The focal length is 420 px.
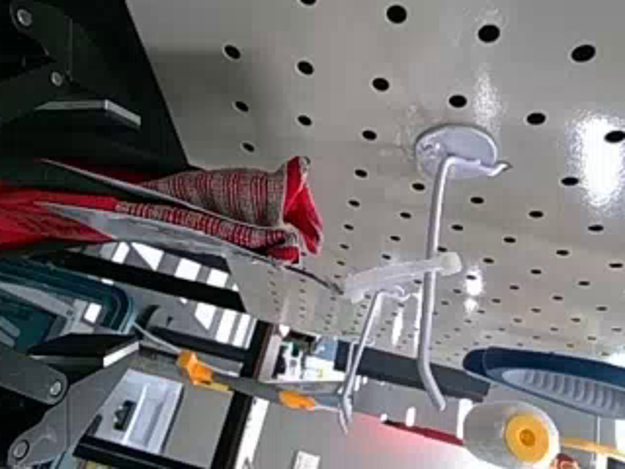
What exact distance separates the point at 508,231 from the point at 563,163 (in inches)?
2.38

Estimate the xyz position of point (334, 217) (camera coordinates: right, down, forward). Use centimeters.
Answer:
(1.4, -1.0, 25.4)

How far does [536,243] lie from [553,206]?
0.120 ft

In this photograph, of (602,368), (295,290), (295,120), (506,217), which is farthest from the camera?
(295,290)

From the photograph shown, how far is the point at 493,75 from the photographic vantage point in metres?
0.141

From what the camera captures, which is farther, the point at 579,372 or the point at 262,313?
the point at 262,313

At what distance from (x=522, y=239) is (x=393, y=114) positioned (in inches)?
4.34

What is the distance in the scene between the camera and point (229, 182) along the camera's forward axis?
0.425ft

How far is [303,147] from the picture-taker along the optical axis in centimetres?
20.2

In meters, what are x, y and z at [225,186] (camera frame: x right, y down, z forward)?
(-0.026, -0.015, 0.130)

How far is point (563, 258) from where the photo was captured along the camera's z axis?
0.757 feet

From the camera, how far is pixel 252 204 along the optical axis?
12.8 cm

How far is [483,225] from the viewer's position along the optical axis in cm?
22.2

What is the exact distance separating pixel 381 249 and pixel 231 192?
0.163 metres

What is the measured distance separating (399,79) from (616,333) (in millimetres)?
276

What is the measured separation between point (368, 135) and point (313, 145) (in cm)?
2.8

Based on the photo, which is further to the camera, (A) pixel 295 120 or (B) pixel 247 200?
(A) pixel 295 120

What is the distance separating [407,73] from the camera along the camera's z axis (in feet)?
0.491

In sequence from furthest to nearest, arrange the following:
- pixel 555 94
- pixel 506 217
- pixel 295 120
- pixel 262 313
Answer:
pixel 262 313
pixel 506 217
pixel 295 120
pixel 555 94

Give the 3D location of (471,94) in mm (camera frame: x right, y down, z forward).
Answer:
(57, -50, 150)

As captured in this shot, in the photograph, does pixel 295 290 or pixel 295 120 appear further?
pixel 295 290

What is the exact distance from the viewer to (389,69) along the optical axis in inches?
5.90

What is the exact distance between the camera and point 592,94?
138 mm
